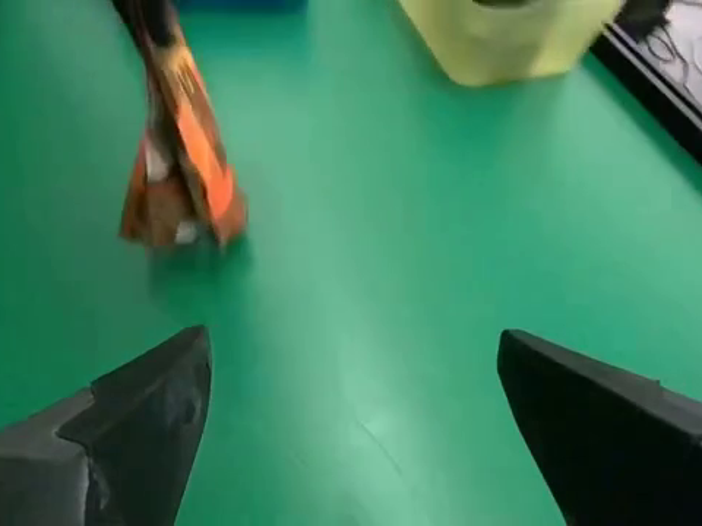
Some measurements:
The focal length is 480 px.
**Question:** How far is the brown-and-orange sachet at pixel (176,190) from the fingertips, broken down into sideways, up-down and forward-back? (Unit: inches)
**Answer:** left by 3.2 in, up by 0.3 in, forward by 5.4 in

